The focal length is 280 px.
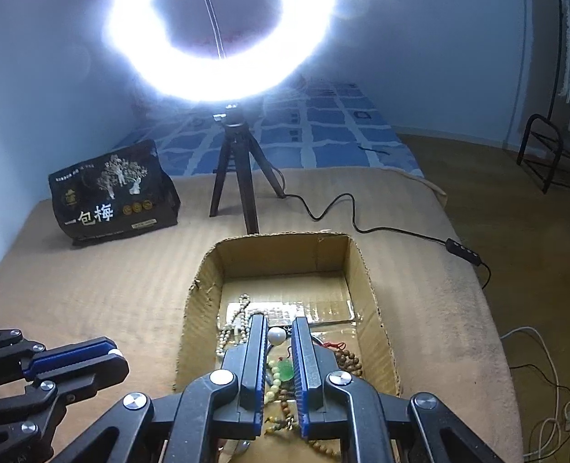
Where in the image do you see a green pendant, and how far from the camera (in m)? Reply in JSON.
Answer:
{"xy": [284, 372], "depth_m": 0.243}

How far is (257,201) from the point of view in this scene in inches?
19.39

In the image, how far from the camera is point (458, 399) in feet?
0.69

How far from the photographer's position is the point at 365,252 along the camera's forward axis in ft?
1.25

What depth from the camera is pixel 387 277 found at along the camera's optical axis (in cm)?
34.5

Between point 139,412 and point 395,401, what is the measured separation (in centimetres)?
7.5

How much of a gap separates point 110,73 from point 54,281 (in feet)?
2.92

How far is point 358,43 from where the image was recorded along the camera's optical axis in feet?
4.17

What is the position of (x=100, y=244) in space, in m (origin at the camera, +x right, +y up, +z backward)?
(-0.339, -0.018, -0.436)

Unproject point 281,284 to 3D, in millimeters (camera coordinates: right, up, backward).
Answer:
(-4, -64, -338)

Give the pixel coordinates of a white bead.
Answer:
(276, 335)

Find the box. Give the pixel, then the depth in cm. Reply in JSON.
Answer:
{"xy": [367, 280], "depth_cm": 26.6}

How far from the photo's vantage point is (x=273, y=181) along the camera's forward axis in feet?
1.52

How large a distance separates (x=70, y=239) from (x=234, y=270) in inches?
15.33

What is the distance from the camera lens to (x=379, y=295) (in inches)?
12.78

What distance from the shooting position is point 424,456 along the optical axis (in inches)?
1.76

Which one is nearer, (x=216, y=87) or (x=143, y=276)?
(x=216, y=87)

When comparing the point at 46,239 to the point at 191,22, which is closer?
the point at 191,22

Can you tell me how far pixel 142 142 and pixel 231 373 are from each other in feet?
1.36

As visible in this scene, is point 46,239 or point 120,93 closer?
point 46,239
